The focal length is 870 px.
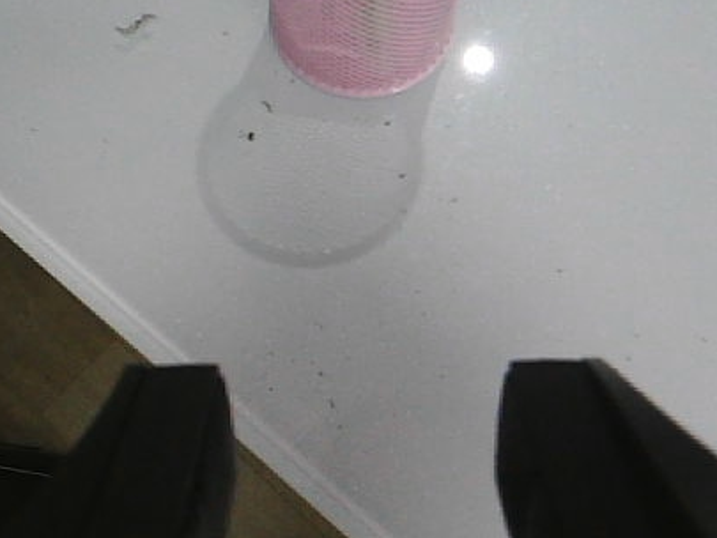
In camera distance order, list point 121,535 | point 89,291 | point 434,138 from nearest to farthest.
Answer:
1. point 121,535
2. point 89,291
3. point 434,138

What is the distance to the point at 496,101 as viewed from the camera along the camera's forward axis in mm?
369

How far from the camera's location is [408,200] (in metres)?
0.355

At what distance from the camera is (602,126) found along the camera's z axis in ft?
1.204

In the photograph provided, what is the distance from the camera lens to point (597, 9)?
1.263 feet

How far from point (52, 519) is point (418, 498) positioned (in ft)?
0.806

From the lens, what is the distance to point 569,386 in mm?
107

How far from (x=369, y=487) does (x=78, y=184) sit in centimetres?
16.6

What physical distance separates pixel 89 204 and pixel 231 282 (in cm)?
6.7

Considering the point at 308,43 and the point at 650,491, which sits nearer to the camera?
the point at 650,491

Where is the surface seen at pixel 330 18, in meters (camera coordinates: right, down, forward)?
(-0.011, -0.094, 0.319)

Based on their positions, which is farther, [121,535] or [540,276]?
[540,276]

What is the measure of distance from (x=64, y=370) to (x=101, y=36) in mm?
819

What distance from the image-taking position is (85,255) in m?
0.344

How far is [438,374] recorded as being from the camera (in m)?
0.333

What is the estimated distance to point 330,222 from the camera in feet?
1.152

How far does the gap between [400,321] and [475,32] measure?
136 millimetres

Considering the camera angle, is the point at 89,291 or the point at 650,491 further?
the point at 89,291

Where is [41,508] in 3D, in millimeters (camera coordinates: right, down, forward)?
(-31, 23, 87)

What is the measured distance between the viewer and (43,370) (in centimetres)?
111.9

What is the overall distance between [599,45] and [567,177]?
0.067 metres

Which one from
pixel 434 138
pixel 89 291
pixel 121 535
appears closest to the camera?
pixel 121 535

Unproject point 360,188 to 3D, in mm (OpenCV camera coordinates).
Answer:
(1, -33, 356)
